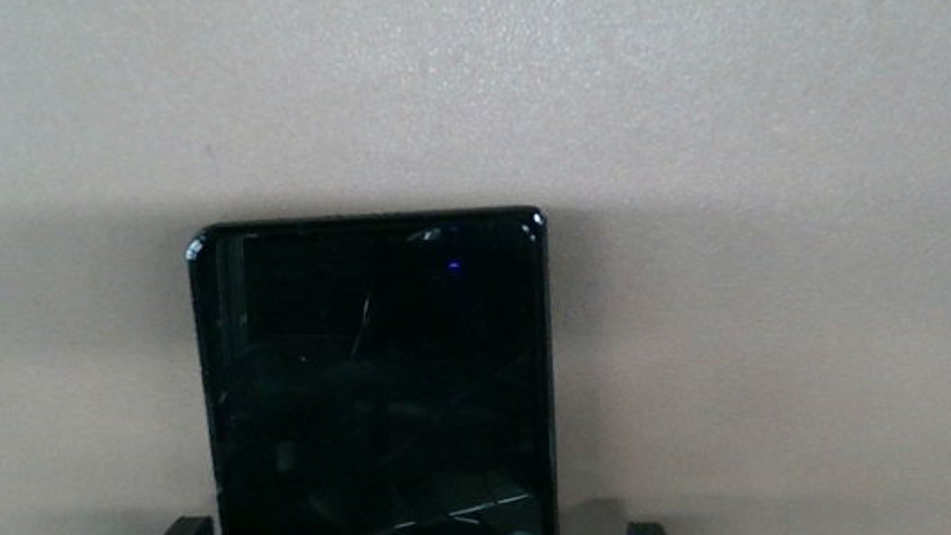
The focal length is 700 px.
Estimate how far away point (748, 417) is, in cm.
15.2
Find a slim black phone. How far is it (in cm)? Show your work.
Pixel: (375, 447)
Edges: (212, 468), (554, 451)
Apparent span = √((554 − 212)² + (468 − 451)²) = 342 px
True span ≈ 6.9 cm
Distance = focal length × true span / apparent span = 700 × 6.9 / 342 = 14.1 cm
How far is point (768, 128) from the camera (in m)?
0.14
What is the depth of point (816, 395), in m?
0.15
